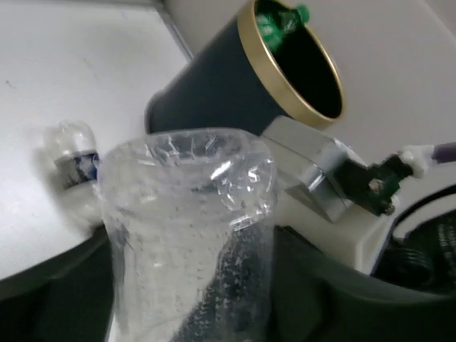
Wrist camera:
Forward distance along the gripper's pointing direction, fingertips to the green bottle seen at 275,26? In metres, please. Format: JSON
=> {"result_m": 0.424}
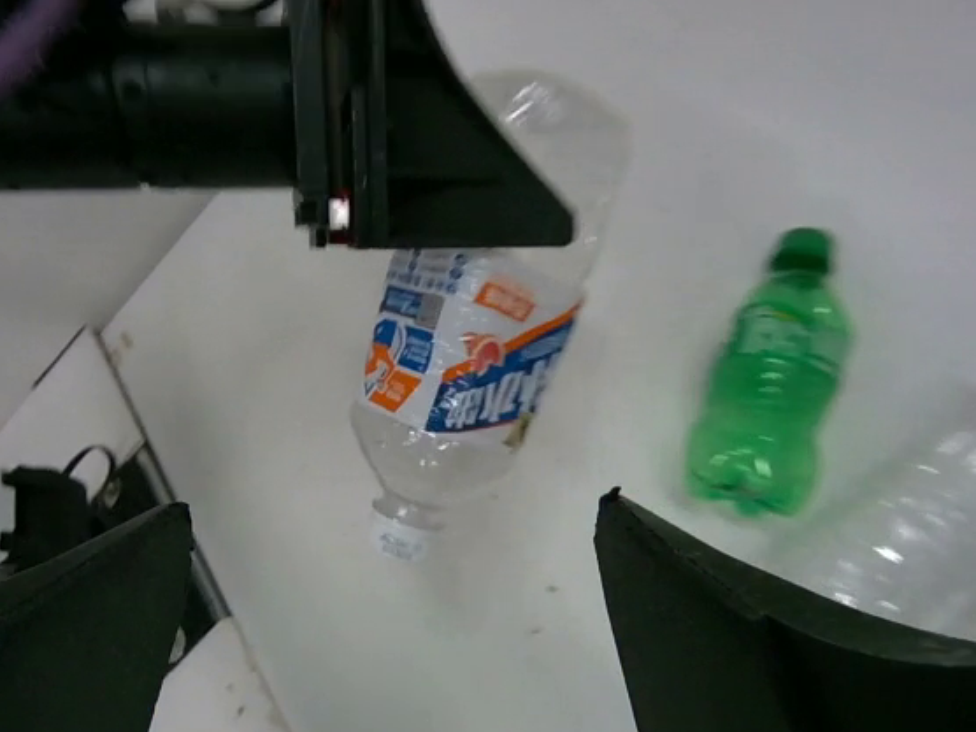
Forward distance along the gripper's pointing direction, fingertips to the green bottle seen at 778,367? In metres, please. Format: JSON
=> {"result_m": 0.151}
